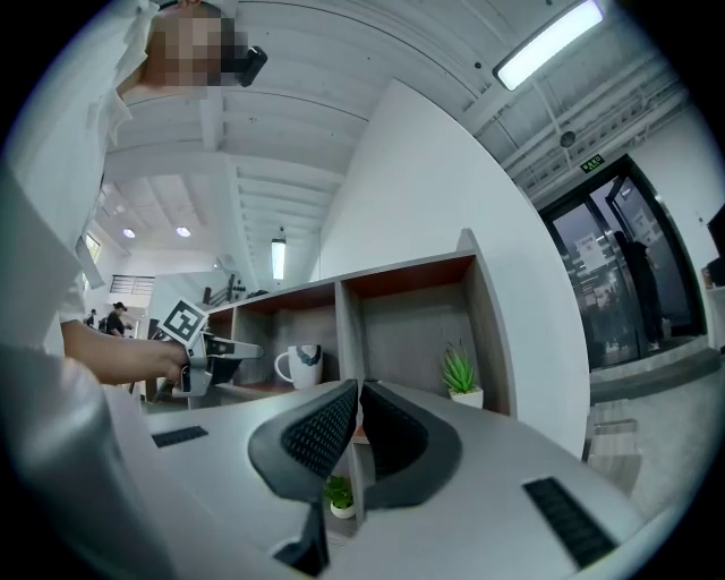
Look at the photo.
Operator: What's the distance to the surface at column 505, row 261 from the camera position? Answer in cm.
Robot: 31.7
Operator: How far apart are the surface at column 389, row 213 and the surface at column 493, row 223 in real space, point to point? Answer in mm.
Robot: 527
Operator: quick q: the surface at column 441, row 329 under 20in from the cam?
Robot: yes
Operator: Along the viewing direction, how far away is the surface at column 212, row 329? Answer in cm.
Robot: 55.2
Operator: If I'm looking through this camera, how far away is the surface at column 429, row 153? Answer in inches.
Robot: 20.6
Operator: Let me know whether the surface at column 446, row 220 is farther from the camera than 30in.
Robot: no
